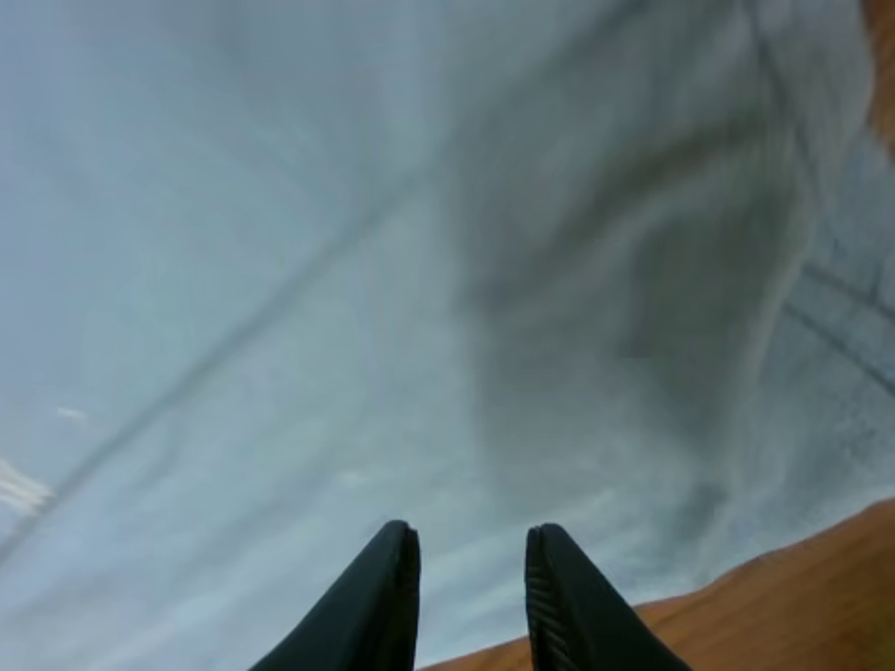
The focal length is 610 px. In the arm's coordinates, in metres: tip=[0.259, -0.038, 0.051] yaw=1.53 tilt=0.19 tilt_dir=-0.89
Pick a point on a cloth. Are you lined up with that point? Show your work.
Cloth: at (481, 269)
Spot straight below the gripper: (508, 344)
Gap right in the picture ≈ -0.007 m
Gap up in the picture ≈ 0.020 m
Picture right, in the arm's axes = (cos(yaw), sin(yaw)) = (cos(1.53), sin(1.53)) = (0.041, 0.999)
Picture up, in the arm's axes = (-sin(yaw), cos(yaw)) = (-0.999, 0.041)
Move = gap right * picture right + gap up * picture up = -0.007 * (0.041, 0.999) + 0.020 * (-0.999, 0.041) = (-0.020, -0.006) m
Target = tip + move = (0.259, -0.038) + (-0.020, -0.006) = (0.239, -0.044) m
Length of the move = sqrt((-0.020)^2 + (-0.006)^2) = 0.021 m
Lined up (within 0.02 m)? 0.021 >= 0.02, so no
